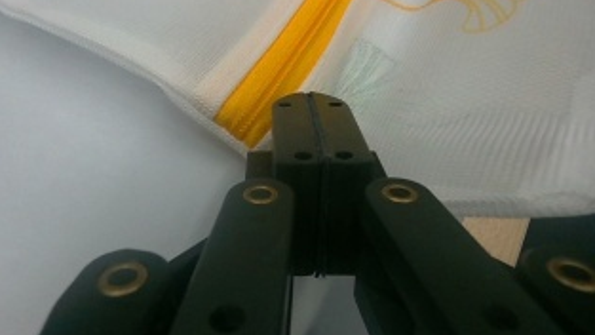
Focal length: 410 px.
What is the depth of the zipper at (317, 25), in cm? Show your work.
Real size: about 1.4 cm
Edge pixels: (296, 10), (331, 36)
Apparent size = sqrt((331 - 296)^2 + (36 - 10)^2) = 44 px
Depth = focal length * real size / apparent size = 410 * 1.4 / 44 = 13.0 cm
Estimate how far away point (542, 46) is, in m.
0.123
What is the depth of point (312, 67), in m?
0.122
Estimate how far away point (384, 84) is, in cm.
11.6
